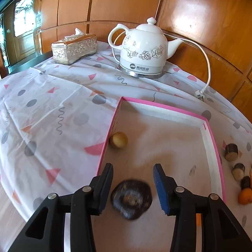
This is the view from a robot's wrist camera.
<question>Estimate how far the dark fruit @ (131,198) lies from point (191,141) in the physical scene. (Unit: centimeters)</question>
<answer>15.9 centimeters</answer>
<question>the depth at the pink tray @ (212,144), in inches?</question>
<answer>6.9 inches</answer>
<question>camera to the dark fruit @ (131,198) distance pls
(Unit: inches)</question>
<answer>4.3 inches</answer>
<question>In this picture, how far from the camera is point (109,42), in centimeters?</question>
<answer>32.1 centimeters</answer>
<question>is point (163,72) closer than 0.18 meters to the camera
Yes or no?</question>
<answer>no</answer>
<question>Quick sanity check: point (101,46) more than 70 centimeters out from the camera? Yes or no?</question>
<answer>no</answer>
